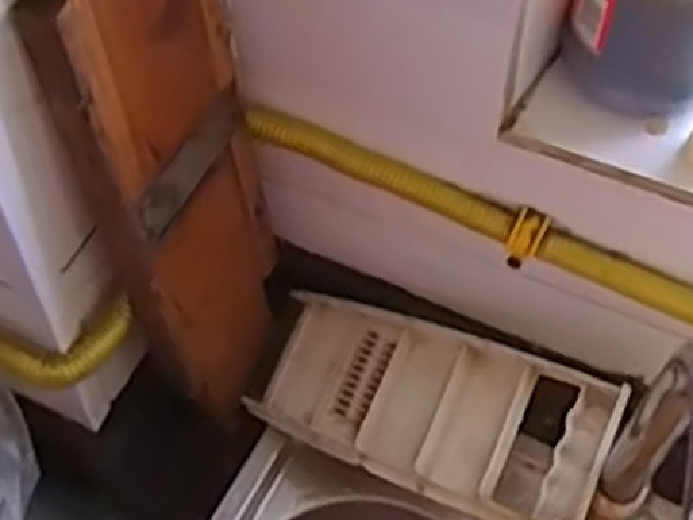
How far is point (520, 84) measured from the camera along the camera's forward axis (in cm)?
57.3

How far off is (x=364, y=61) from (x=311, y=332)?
0.202 meters

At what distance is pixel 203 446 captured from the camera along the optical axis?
0.722 meters

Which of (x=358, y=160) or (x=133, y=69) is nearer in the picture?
(x=133, y=69)

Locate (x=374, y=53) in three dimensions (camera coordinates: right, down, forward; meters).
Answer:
(0.017, -0.129, 0.645)

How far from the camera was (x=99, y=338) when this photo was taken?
608mm

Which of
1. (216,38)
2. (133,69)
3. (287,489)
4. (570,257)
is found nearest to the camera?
(133,69)

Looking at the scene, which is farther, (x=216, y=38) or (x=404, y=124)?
(x=404, y=124)

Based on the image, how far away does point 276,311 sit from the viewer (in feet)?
2.496

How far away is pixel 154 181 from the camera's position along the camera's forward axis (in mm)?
549

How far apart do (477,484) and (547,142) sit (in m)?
0.206

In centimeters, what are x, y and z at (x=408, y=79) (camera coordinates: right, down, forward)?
(3.8, -11.5, 65.9)

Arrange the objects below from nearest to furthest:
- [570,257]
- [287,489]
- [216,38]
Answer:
1. [216,38]
2. [570,257]
3. [287,489]

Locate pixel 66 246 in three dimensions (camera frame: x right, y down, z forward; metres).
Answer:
(-0.154, -0.007, 0.560)

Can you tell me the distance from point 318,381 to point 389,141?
0.571 feet

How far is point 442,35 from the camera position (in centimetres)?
64.7

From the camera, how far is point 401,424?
26.72 inches

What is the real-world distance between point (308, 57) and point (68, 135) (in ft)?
0.589

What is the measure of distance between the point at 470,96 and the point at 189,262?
0.210 m

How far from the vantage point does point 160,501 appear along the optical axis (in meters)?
0.711

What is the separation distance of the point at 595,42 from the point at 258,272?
276 millimetres

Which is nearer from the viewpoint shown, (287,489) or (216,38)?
(216,38)

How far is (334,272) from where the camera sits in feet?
2.614
